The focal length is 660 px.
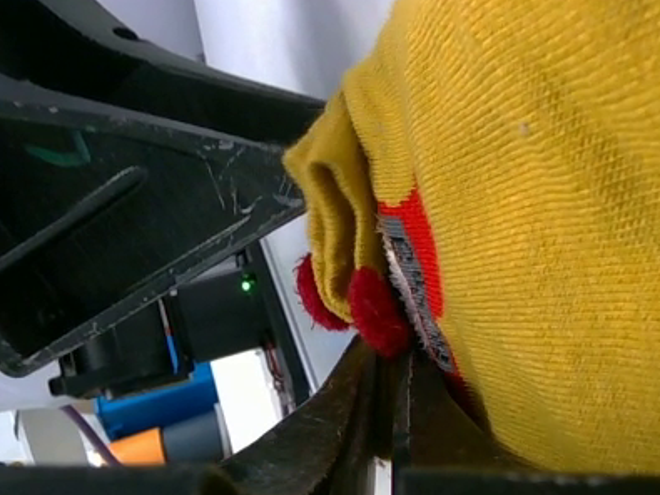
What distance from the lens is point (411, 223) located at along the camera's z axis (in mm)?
108

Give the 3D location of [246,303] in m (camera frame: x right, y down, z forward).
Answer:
(-0.060, 0.041, 0.495)

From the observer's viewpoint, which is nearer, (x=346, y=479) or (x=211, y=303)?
(x=346, y=479)

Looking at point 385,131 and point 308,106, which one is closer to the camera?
point 385,131

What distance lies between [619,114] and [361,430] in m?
0.053

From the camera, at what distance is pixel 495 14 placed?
6.7 centimetres

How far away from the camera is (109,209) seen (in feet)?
0.500

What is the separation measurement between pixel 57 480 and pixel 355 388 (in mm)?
74

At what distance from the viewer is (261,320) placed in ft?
1.634

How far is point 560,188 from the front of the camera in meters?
0.070

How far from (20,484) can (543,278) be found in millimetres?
59

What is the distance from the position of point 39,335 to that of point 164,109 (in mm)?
62

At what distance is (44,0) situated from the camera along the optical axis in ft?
0.602

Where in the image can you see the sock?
(655, 169)

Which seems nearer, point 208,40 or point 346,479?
point 346,479

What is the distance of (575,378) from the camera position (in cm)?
7.7

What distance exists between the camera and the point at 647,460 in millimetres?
70

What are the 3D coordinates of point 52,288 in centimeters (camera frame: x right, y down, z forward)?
(-6.7, 1.0, 16.9)
